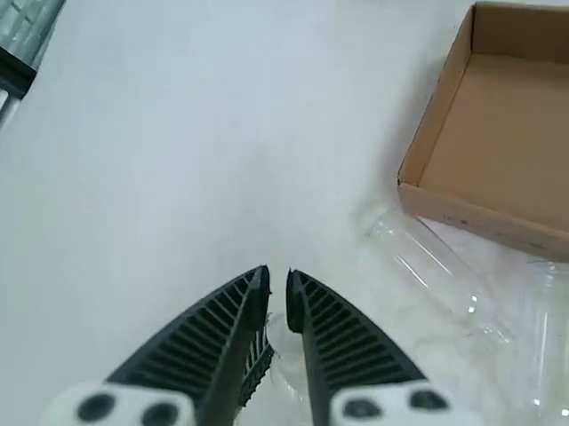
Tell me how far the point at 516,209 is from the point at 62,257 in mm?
424

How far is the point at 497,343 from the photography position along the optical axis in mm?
268

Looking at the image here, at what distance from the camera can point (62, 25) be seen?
55.3 cm

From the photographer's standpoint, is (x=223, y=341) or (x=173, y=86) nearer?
(x=223, y=341)

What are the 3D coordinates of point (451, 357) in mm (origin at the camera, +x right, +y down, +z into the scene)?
(109, 98, 275)

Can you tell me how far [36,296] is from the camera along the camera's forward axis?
16.43 inches

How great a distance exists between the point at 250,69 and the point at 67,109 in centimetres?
24.8

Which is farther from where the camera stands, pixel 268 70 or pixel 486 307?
pixel 268 70

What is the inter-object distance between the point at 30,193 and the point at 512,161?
499 millimetres

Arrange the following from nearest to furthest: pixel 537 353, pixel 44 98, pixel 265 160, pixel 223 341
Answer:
1. pixel 223 341
2. pixel 537 353
3. pixel 265 160
4. pixel 44 98

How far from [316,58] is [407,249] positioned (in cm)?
20.7

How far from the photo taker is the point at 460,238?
0.963 ft

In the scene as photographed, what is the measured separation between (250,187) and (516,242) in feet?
0.708

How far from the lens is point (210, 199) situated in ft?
1.237

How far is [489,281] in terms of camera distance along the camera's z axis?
10.99 inches

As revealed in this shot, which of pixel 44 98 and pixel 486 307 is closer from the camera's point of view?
pixel 486 307

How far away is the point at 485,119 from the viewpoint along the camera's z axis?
315mm

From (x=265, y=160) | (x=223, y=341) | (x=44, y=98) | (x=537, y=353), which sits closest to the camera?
(x=223, y=341)

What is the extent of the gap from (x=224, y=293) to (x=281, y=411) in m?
0.227

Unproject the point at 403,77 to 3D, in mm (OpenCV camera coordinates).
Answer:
(97, -119, 351)

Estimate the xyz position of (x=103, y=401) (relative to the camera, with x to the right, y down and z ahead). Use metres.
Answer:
(-0.033, 0.033, 0.071)

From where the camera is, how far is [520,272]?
0.274m

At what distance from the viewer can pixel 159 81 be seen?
45.1cm
